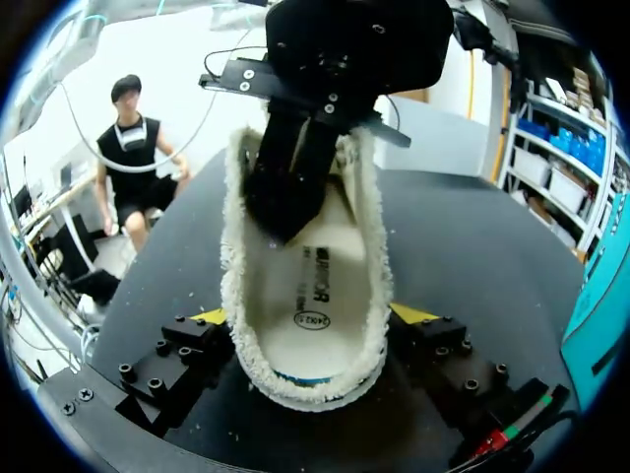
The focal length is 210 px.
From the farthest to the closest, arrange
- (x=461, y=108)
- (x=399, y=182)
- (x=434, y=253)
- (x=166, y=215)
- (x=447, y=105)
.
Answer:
(x=447, y=105), (x=461, y=108), (x=399, y=182), (x=166, y=215), (x=434, y=253)

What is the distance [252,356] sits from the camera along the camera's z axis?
0.211 ft

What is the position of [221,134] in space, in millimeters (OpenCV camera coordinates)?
(-692, -729, 1305)

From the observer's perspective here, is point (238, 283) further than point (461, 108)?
No

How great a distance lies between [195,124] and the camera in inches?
47.35

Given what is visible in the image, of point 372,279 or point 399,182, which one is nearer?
point 372,279

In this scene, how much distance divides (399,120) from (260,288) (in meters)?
0.344

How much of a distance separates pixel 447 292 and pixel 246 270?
14.3 centimetres

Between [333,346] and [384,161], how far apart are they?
1.160 feet

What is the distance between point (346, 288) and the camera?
113 millimetres

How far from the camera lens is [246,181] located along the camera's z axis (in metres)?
0.112

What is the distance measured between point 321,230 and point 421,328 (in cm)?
10.1

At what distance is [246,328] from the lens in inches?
2.84

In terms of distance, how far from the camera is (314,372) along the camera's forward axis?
0.070 meters

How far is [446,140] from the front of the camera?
341mm

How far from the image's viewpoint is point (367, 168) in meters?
0.099

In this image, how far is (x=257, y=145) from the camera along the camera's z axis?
11.3cm

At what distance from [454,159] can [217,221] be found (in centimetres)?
47.0

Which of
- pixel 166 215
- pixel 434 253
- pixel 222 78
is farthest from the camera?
pixel 166 215

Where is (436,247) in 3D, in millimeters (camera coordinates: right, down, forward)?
(117, 14, 179)

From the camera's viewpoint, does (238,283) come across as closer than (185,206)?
Yes

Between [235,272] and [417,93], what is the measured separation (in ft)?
5.805

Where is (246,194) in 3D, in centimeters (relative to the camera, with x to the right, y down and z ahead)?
(-4.0, -2.3, 11.6)
